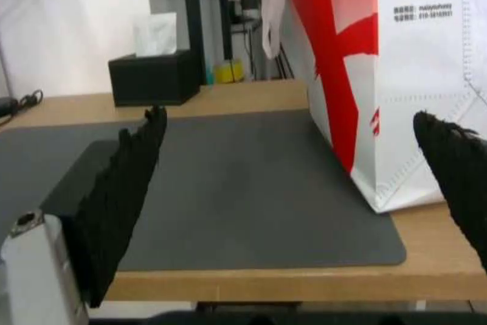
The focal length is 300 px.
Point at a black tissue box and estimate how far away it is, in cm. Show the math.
Location: (158, 79)
Edges: (111, 83), (199, 76)
Size in the image = sqrt((199 - 111)^2 + (83 - 76)^2) = 88 px
True size: about 22.9 cm
Depth = focal length * true size / size in the image = 300 * 22.9 / 88 = 78.1 cm
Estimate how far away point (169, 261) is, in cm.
31.0
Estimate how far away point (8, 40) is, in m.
0.963
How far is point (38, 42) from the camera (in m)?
0.954
